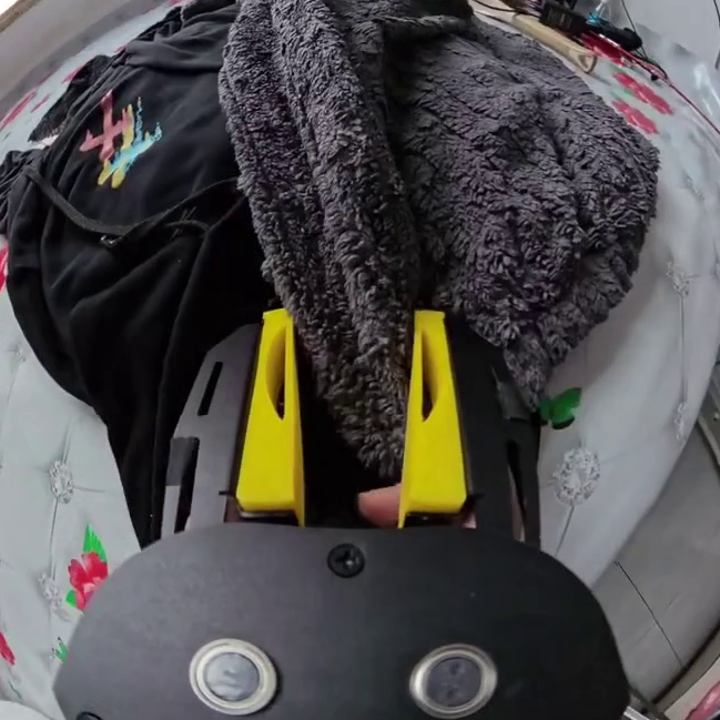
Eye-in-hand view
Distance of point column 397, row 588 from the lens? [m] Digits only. 0.046
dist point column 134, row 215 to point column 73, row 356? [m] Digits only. 0.123
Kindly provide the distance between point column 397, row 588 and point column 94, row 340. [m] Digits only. 0.215
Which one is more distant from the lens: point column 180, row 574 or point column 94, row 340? point column 94, row 340
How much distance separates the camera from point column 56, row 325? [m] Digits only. 0.179
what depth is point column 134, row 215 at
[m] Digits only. 0.194
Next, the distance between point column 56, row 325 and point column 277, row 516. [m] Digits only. 0.264
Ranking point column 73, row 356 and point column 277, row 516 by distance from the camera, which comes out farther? point column 73, row 356
